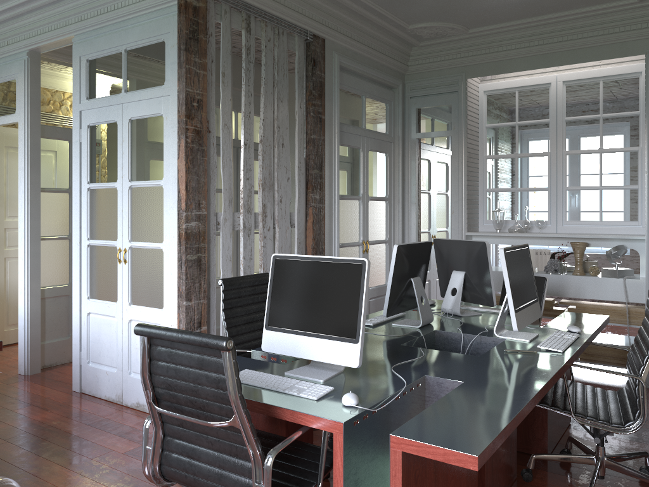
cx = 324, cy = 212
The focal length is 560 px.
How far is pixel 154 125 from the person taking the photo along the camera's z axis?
12.7 ft

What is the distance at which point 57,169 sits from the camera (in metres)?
5.13

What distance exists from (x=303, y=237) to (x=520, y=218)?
2298 mm

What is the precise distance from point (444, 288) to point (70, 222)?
3.50 m

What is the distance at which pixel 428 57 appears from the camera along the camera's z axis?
545 cm

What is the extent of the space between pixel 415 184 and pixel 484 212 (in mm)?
734

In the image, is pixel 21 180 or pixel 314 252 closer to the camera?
pixel 314 252

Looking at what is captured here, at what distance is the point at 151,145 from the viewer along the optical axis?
3901 millimetres

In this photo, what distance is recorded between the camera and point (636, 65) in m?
4.81

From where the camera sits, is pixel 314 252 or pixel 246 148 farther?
pixel 314 252

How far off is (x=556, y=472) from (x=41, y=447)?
2946mm

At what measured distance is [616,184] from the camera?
4920 millimetres

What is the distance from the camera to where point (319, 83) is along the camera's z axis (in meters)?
4.42

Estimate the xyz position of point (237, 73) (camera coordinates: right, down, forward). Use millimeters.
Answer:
(-889, -1427, 5768)

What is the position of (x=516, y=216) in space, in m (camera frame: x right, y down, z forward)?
(1.75, 0.04, 5.13)

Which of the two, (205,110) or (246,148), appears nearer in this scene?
(205,110)

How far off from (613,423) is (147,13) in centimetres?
372

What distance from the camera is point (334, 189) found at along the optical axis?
4.59 metres

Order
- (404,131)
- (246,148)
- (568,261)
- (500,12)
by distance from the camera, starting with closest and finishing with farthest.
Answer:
(246,148)
(500,12)
(404,131)
(568,261)

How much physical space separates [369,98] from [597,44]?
1.95 meters

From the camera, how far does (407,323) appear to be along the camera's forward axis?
131 inches

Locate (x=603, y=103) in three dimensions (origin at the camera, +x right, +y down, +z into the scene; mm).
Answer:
(2476, -961, 4977)

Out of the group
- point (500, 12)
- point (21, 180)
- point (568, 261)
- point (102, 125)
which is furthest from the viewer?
point (568, 261)
